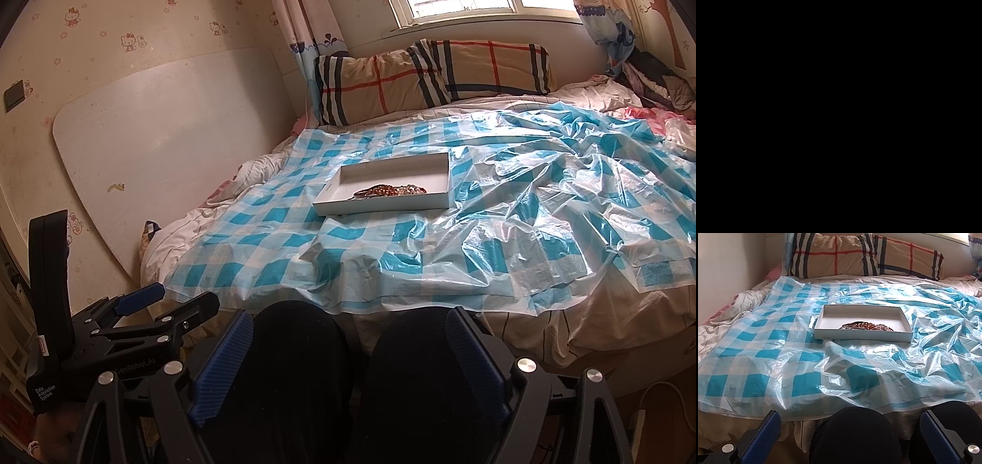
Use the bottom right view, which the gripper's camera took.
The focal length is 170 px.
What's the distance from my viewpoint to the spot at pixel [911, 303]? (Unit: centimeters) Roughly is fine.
Roughly 74 cm.
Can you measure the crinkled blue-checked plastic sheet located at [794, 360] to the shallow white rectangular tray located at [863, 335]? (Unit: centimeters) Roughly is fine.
Just about 21 cm.
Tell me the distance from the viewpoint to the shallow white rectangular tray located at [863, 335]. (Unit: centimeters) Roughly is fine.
Maybe 49 cm.
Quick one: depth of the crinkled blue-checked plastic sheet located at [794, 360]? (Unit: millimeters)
Maybe 400 mm.
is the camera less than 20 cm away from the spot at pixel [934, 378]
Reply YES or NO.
NO
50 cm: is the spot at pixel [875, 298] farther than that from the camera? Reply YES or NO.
YES
